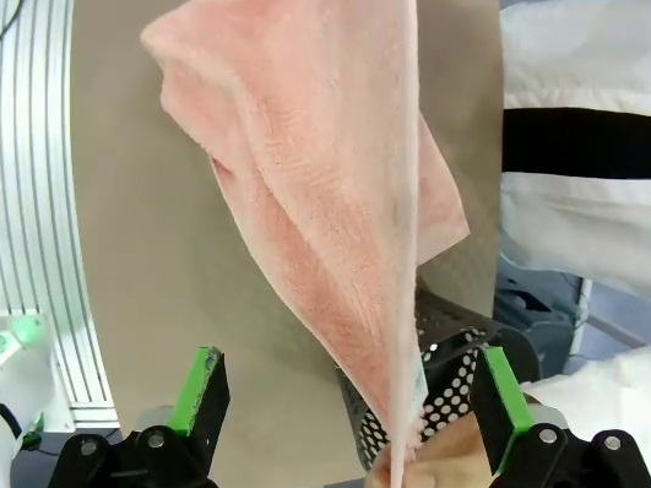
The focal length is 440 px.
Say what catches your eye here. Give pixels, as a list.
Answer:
- towel (309,148)

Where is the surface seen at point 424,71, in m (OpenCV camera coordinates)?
(0.136, -0.236, 0.568)

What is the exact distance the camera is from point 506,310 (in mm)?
1450

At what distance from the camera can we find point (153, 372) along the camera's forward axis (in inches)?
22.52

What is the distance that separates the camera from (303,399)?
25.02 inches

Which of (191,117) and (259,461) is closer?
(191,117)

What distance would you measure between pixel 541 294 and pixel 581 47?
1560 millimetres

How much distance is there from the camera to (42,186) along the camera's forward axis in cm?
60.3

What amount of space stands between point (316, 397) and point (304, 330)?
11.6 centimetres

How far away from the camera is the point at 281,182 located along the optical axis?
1.127 feet

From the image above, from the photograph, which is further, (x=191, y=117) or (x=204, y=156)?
(x=204, y=156)

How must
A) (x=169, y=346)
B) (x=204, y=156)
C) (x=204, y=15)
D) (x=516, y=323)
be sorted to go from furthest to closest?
1. (x=516, y=323)
2. (x=169, y=346)
3. (x=204, y=156)
4. (x=204, y=15)

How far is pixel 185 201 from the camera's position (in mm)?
534

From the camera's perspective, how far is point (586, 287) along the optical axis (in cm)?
185.6

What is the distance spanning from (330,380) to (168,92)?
45.2cm

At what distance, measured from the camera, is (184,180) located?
1.731 ft

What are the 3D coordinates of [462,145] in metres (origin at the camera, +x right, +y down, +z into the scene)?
(0.196, -0.141, 0.604)

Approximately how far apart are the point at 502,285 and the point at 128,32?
1.602 meters
